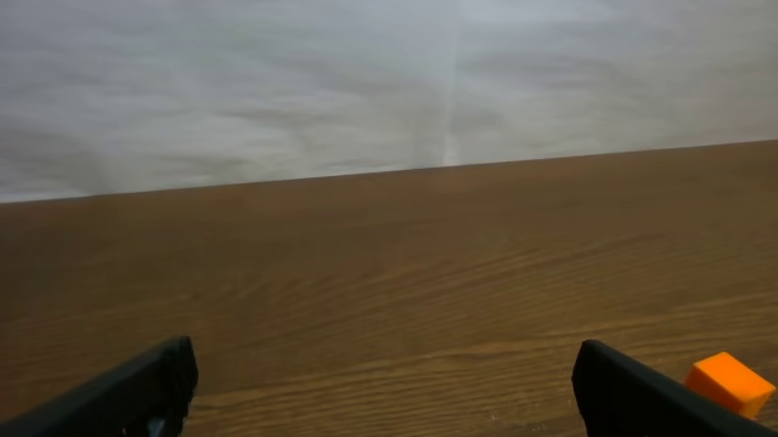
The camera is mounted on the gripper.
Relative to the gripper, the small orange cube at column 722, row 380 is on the right.
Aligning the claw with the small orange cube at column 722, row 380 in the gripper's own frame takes 18.6 centimetres to the right and 10.4 centimetres down.
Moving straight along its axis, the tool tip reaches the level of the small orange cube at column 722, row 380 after 9.7 centimetres.
